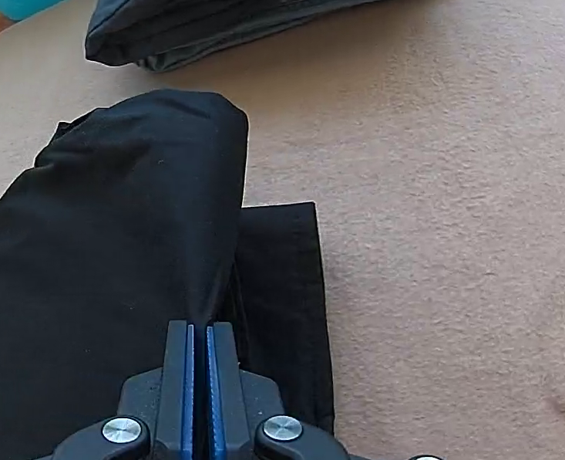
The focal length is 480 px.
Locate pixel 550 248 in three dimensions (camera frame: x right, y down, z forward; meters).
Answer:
(0.126, 0.009, 0.196)

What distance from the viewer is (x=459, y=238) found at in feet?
0.685

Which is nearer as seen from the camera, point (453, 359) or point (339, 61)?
point (453, 359)

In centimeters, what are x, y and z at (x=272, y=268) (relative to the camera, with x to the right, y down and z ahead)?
(-0.4, 1.6, 20.0)

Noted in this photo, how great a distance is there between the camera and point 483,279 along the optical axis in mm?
197

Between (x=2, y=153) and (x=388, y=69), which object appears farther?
(x=2, y=153)

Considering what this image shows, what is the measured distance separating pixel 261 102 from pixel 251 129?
2.1cm

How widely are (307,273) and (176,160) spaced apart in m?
0.082

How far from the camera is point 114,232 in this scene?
0.148 meters

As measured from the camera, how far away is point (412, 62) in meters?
0.266

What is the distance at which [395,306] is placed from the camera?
0.201 m

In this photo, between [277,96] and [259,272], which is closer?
[259,272]

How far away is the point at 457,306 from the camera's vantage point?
0.195 metres

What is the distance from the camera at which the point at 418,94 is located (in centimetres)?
25.3

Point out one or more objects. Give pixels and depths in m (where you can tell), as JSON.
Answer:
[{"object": "black pants", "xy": [96, 252]}, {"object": "table", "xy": [535, 189], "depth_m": 0.211}]

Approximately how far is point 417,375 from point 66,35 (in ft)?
1.285

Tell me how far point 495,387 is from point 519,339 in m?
0.023

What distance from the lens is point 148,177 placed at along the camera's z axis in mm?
148
